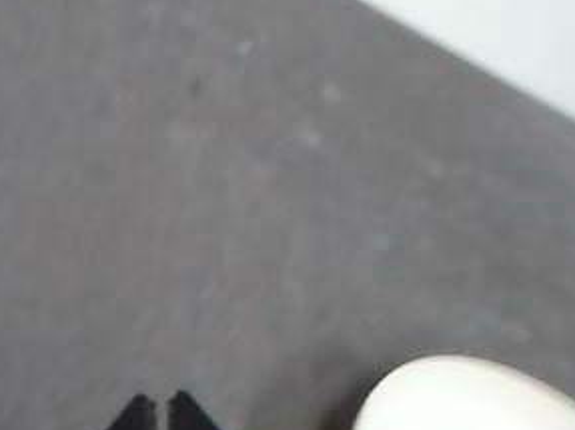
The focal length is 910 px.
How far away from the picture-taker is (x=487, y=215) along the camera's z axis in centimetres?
58.2

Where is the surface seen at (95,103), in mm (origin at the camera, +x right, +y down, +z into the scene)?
(-91, -54, 425)

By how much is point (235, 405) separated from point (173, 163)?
13.6 centimetres

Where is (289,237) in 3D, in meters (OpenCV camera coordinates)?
(0.001, 0.010, 0.437)

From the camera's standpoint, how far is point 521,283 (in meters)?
0.540

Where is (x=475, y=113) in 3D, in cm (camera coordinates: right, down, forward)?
(13.9, -7.7, 70.8)

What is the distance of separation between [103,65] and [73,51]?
0.017 meters

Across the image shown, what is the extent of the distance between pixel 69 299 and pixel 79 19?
0.683 feet

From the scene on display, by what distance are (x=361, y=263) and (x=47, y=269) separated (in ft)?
0.594

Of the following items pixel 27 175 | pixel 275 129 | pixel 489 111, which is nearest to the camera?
pixel 27 175

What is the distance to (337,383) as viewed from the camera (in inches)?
14.87

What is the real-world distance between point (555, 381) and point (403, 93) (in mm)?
251

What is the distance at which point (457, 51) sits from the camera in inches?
31.12

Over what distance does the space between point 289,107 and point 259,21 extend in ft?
0.326

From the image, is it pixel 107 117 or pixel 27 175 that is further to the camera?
pixel 107 117

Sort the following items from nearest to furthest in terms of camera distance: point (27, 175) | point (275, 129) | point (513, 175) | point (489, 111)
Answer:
point (27, 175)
point (275, 129)
point (513, 175)
point (489, 111)

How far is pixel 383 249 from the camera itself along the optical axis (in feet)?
1.574

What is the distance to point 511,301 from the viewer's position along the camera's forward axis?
518mm

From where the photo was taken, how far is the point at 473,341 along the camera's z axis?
18.23 inches

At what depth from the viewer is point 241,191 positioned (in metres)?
0.442

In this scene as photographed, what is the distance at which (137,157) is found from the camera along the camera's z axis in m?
0.411

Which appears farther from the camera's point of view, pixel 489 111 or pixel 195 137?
pixel 489 111

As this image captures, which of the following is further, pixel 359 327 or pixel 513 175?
pixel 513 175
